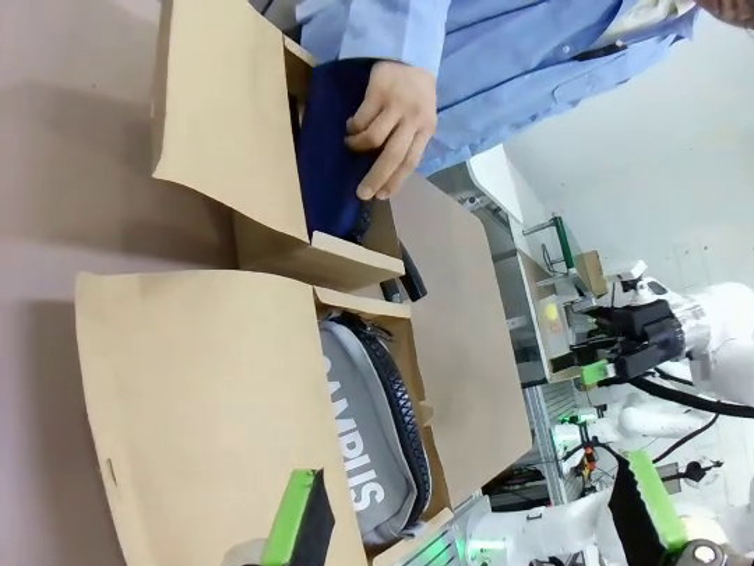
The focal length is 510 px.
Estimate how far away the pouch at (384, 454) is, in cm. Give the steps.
True size ≈ 20.6 cm
Edge pixels: (355, 316), (401, 536)
Size in the image = √((401 − 355)² + (536 − 316)²) = 225 px
Depth = focal length × true size ÷ size in the image = 510 × 20.6 ÷ 225 = 46.7 cm
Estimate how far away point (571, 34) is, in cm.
65.6
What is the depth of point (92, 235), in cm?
29.5
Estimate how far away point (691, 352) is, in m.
0.66
